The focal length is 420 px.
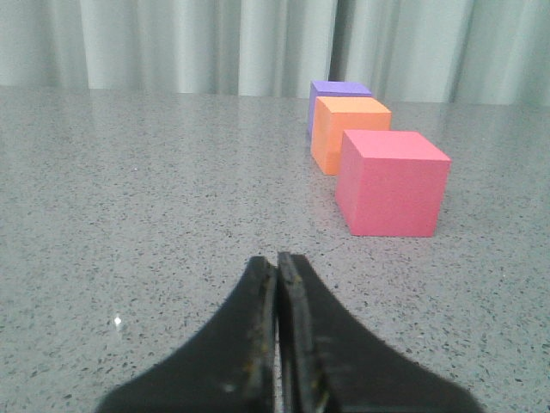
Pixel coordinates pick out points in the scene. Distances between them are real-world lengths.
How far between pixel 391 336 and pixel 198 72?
56.5cm

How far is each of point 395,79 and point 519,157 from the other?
0.31 meters

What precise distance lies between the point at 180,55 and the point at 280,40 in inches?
6.37

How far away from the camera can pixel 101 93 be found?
0.64m

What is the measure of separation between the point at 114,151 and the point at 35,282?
0.21m

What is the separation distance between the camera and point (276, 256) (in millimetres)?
274

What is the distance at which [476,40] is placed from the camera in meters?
0.72

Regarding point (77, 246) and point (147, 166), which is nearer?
point (77, 246)

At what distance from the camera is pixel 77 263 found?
256 millimetres

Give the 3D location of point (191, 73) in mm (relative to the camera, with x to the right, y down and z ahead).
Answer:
(-135, -182, 677)

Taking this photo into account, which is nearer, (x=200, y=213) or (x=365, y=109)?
(x=200, y=213)

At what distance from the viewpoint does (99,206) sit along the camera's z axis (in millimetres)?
321

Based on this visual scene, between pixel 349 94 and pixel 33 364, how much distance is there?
38.5 centimetres

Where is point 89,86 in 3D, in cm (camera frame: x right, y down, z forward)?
(-29.0, -15.7, 66.3)

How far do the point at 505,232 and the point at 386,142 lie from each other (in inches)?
4.56

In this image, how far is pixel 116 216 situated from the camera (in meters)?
0.31

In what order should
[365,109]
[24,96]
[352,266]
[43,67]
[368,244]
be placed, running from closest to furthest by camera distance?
[352,266] → [368,244] → [365,109] → [24,96] → [43,67]

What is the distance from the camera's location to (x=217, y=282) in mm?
247

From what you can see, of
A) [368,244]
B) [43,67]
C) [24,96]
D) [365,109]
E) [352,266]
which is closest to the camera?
[352,266]

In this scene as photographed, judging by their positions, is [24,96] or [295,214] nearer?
[295,214]

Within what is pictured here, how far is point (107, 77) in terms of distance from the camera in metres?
0.67

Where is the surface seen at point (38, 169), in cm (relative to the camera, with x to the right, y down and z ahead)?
(-21.1, -1.6, 37.8)

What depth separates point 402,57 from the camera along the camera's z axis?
714 millimetres
